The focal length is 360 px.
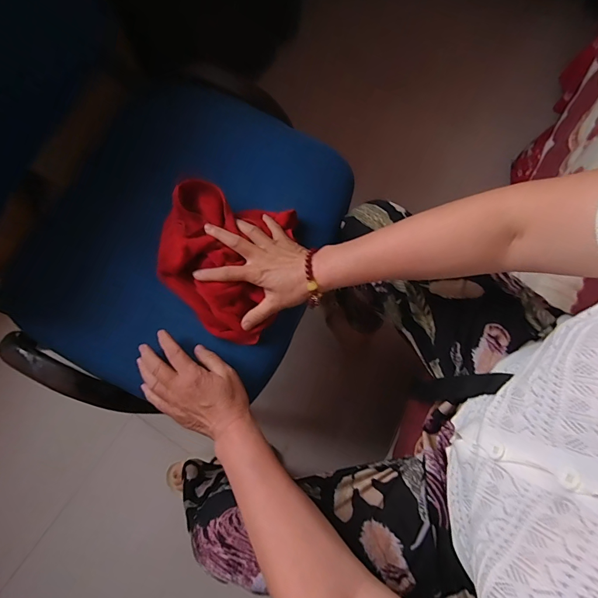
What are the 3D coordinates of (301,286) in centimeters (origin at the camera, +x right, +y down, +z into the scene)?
(0.3, -1.5, 43.6)

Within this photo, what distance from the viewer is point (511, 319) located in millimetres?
437

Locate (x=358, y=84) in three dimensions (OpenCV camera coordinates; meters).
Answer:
(0.281, -1.013, 1.710)

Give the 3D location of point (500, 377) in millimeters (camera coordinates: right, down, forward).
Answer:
(216, 84, 387)

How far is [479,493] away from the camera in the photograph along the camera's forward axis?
11.61 inches

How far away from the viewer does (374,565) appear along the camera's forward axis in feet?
1.242

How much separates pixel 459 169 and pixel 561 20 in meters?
0.710

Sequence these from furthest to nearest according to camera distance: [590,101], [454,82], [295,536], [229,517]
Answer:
[454,82] > [590,101] > [229,517] > [295,536]

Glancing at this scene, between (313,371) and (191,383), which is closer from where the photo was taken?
(191,383)

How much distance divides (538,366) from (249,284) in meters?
0.322

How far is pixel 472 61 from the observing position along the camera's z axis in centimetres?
156.0

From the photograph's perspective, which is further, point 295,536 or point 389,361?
point 389,361

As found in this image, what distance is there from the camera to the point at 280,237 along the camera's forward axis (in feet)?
1.584

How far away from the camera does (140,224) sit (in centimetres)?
71.6

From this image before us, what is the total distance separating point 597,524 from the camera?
8.36 inches

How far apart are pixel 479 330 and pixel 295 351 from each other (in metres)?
0.579

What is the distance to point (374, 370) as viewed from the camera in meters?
1.002

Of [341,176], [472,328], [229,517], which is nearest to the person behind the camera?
[229,517]

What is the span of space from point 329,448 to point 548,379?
0.729 metres

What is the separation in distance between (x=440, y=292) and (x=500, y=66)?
5.280 feet

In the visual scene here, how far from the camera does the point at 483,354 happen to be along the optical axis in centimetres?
44.7

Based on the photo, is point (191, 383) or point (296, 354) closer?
point (191, 383)

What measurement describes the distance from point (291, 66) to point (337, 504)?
1.745 m
